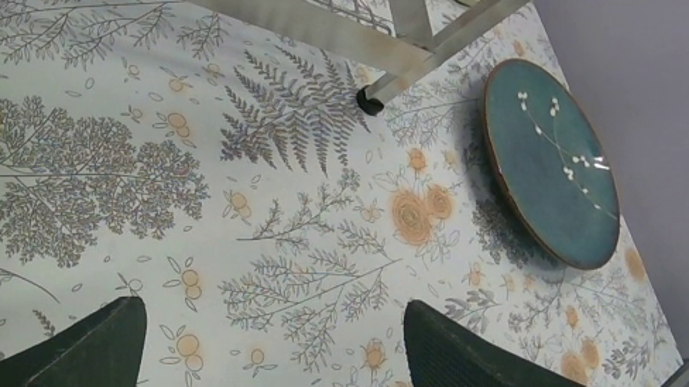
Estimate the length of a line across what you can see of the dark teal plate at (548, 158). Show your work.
True size ≈ 21.4 cm
Edges: (500, 64), (601, 266)
Size in pixels = sqrt((601 - 500)^2 + (266 - 64)^2) = 226 px
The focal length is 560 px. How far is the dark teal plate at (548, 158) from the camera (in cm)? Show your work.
Depth = focal length * true size / size in pixels = 560 * 21.4 / 226 = 53.0 cm
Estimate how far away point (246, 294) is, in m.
0.32
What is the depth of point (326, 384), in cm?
33.3
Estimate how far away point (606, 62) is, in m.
0.66
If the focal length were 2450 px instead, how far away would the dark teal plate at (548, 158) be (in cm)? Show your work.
Depth = focal length * true size / size in pixels = 2450 * 21.4 / 226 = 232.0 cm
